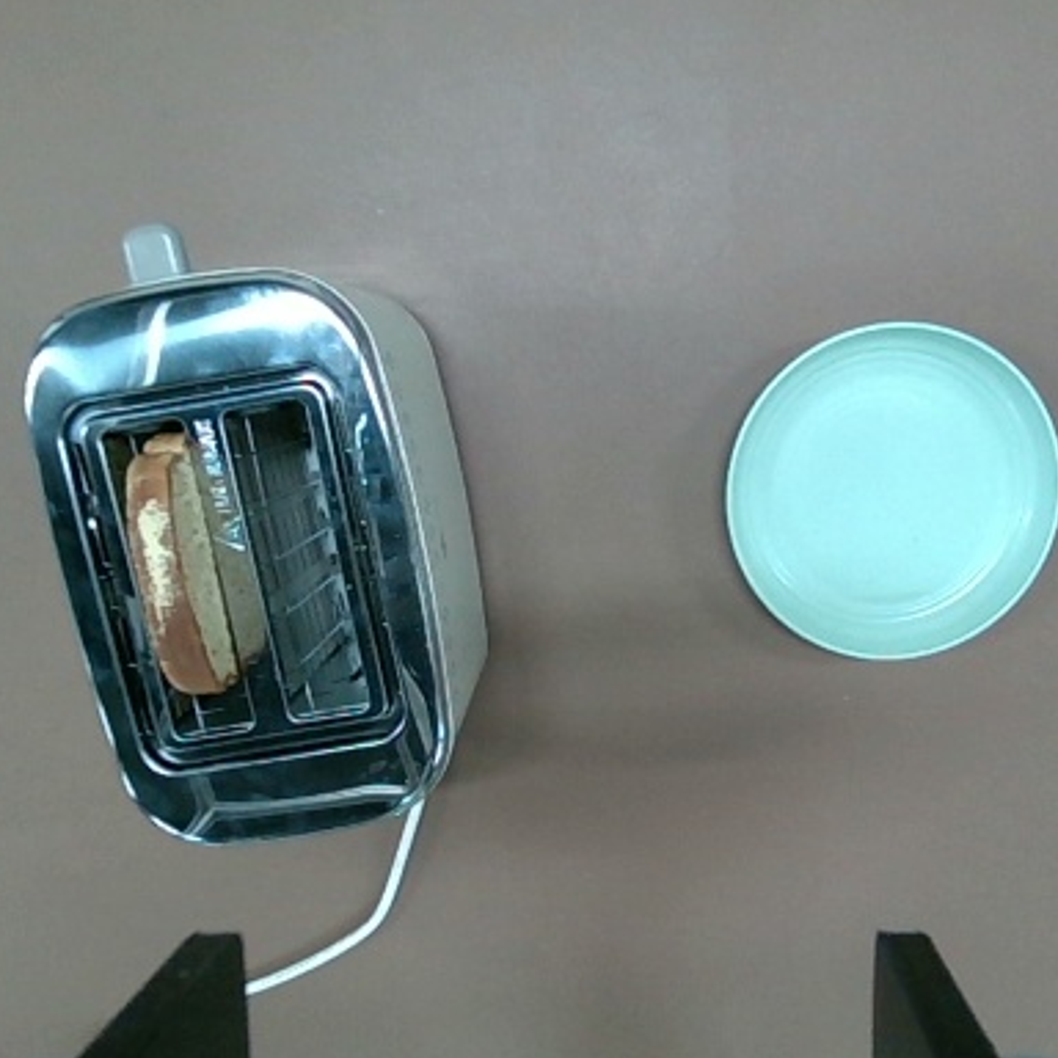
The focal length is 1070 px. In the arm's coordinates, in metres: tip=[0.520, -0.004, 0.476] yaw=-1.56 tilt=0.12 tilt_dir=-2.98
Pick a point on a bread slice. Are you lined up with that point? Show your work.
Bread slice: pixel (191, 621)
Spot straight below the gripper: (598, 487)
Gap right in the image ≈ -0.157 m
Gap up in the image ≈ -0.014 m
Image right, in the arm's axes = (cos(yaw), sin(yaw)) = (cos(-1.56), sin(-1.56)) = (0.011, -1.000)
Image up, in the arm's axes = (-sin(yaw), cos(yaw)) = (1.000, 0.011)
Move = gap right × image right + gap up × image up = -0.157 × (0.011, -1.000) + (-0.014) × (1.000, 0.011) = (-0.016, 0.157) m
New position = tip + move = (0.520, -0.004) + (-0.016, 0.157) = (0.504, 0.153) m
Distance to move = √((-0.016)² + 0.157²) = 0.158 m
Lined up (within 0.02 m)? 0.158 ≥ 0.02, so no
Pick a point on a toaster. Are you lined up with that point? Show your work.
Toaster: pixel (301, 389)
Spot straight below the gripper: (598, 487)
Gap right in the image ≈ -0.118 m
Gap up in the image ≈ 0.071 m
Image right, in the arm's axes = (cos(yaw), sin(yaw)) = (cos(-1.56), sin(-1.56)) = (0.011, -1.000)
Image up, in the arm's axes = (-sin(yaw), cos(yaw)) = (1.000, 0.011)
Move = gap right × image right + gap up × image up = -0.118 × (0.011, -1.000) + 0.071 × (1.000, 0.011) = (0.070, 0.119) m
New position = tip + move = (0.520, -0.004) + (0.070, 0.119) = (0.590, 0.115) m
Distance to move = √(0.070² + 0.119²) = 0.138 m
Lined up (within 0.02 m)? 0.138 ≥ 0.02, so no
